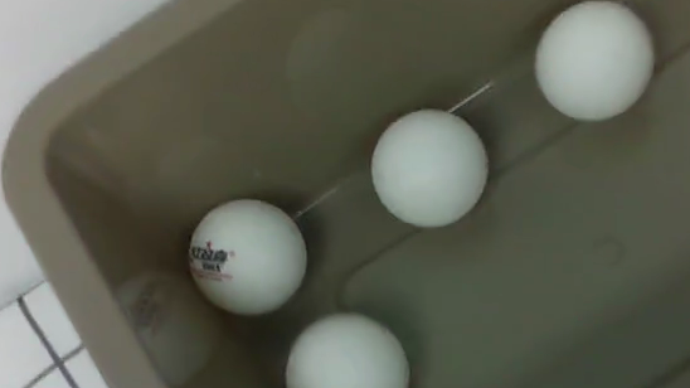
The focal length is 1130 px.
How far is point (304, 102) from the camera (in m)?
0.382
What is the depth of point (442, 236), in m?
0.400
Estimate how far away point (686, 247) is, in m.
0.382
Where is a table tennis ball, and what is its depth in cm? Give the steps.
Pixel: (592, 61)
Opposite edges: (535, 61), (654, 61)
Apparent size = 654 − 535 = 119 px
True size ≈ 4.0 cm
Depth = focal length × true size ÷ apparent size = 1130 × 4.0 ÷ 119 = 38.0 cm
